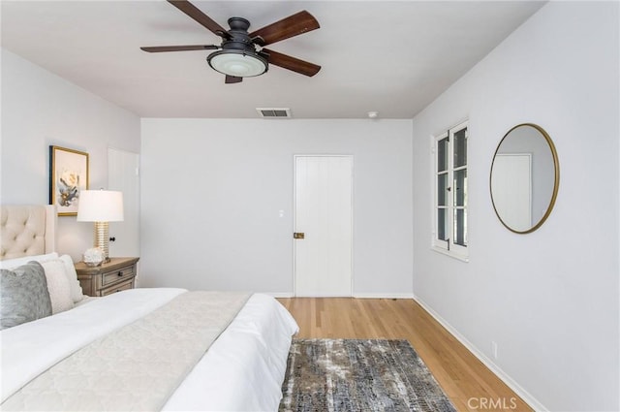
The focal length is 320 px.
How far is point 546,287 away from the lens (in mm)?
2000

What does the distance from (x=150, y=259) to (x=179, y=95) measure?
2372 millimetres

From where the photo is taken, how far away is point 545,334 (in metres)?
2.00

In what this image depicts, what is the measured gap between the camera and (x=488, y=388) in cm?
232

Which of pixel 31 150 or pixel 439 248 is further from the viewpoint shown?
pixel 439 248

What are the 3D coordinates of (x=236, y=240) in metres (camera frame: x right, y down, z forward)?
(-1.05, 0.50, 4.61)

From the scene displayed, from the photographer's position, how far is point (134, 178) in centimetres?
443

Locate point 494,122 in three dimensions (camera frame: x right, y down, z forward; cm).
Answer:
(148, -67, 257)

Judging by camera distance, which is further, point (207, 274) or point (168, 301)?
point (207, 274)

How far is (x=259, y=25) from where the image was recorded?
86.2 inches

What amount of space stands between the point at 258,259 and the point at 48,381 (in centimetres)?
337

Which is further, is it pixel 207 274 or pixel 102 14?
pixel 207 274

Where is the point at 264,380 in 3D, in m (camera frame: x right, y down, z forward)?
(-0.24, 0.92, 1.69)

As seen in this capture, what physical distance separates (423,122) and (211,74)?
2.68 m

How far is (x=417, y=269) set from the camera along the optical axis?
4.45 m

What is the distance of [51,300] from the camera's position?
2.12 metres

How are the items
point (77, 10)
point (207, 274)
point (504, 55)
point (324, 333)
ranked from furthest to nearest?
point (207, 274) > point (324, 333) > point (504, 55) > point (77, 10)

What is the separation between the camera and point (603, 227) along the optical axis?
5.25 ft

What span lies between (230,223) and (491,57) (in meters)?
3.61

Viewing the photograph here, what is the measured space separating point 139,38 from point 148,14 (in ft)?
1.26

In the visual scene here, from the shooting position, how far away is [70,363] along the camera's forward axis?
1390mm

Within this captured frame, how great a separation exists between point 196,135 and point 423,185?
10.6 ft

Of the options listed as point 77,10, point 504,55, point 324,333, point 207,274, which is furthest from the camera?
point 207,274
